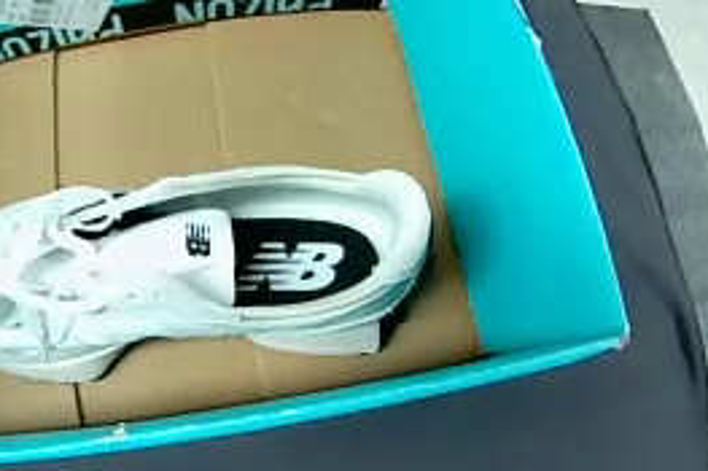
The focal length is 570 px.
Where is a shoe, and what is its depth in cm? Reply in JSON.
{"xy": [294, 259], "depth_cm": 30.3}
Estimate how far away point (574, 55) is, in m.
0.418
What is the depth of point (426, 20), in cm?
32.9
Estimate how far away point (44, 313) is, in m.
0.261
